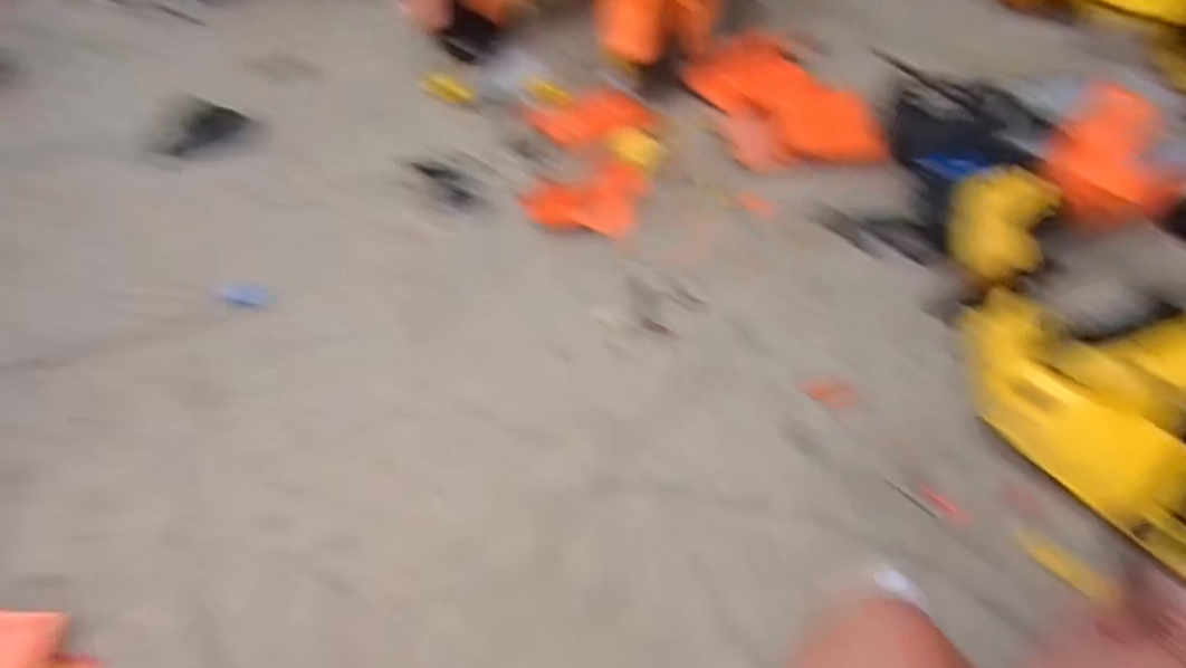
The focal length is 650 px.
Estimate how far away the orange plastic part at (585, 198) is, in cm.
161.0
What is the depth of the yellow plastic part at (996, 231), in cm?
127.3
